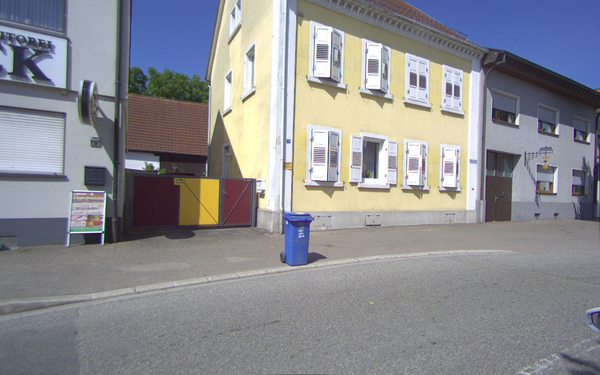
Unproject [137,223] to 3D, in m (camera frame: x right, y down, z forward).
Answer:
(-4.48, 0.87, 8.33)

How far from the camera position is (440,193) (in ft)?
41.2

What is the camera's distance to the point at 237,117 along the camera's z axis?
12212 mm

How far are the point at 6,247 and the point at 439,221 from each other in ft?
42.6

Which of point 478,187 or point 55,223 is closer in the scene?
point 55,223

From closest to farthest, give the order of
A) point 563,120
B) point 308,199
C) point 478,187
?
1. point 308,199
2. point 478,187
3. point 563,120

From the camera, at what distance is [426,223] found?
1178 centimetres

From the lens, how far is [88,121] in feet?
20.9

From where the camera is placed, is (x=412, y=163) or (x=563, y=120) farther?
(x=563, y=120)

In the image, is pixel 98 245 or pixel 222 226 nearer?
pixel 98 245

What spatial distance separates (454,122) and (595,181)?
51.9 feet

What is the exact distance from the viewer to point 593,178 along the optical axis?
20572 mm

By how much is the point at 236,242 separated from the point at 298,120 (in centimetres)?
410

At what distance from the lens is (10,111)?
6119 millimetres

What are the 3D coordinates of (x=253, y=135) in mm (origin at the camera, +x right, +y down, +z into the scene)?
(-1665, -1772, 10469)

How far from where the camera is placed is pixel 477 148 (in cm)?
1347

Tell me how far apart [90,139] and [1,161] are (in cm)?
155

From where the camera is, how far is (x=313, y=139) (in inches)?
376

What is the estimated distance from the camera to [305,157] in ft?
31.1

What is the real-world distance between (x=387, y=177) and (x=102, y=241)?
877 centimetres

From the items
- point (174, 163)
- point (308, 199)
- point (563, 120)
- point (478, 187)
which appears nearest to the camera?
point (308, 199)

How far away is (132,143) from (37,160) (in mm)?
21272

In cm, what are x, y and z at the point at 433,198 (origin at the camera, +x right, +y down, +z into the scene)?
(528, 34, 1238)
